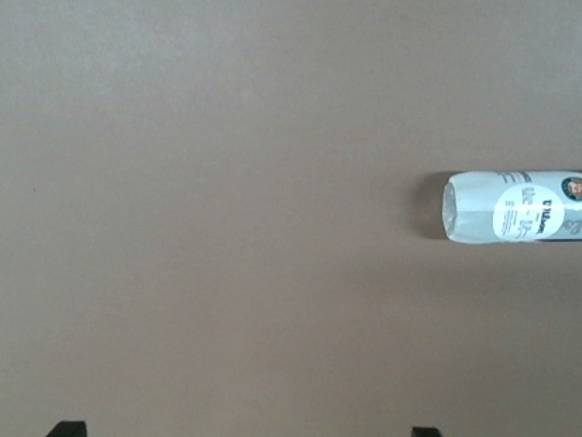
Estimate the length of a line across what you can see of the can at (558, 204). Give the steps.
Real span ≈ 7.0 cm
Edge pixels: (558, 172), (559, 241)
Span in pixels = sqrt((559 - 558)^2 + (241 - 172)^2) = 69 px
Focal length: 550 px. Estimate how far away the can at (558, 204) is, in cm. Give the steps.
Depth = focal length * real span / span in pixels = 550 * 7.0 / 69 = 55.8 cm
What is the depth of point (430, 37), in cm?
56.7
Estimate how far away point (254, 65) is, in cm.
58.3
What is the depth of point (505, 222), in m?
0.543
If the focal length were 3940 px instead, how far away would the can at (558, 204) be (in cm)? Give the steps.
Depth = focal length * real span / span in pixels = 3940 * 7.0 / 69 = 399.7 cm
